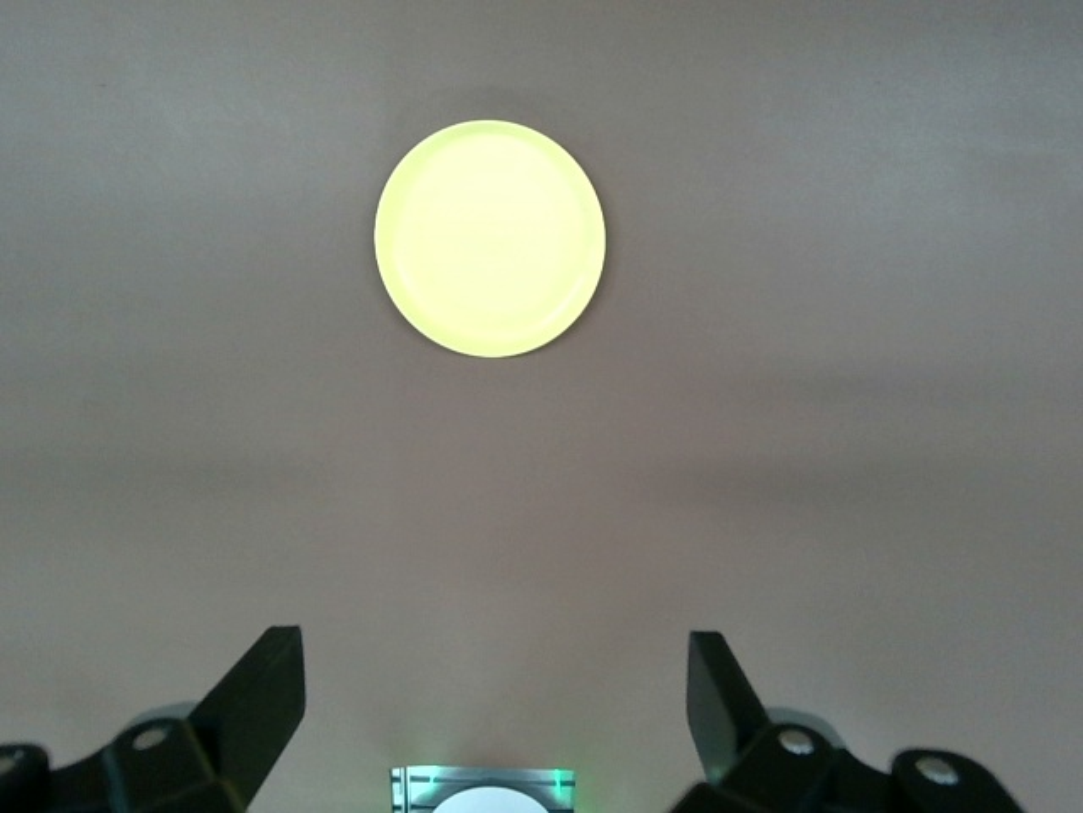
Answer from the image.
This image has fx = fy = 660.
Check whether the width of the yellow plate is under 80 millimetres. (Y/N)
N
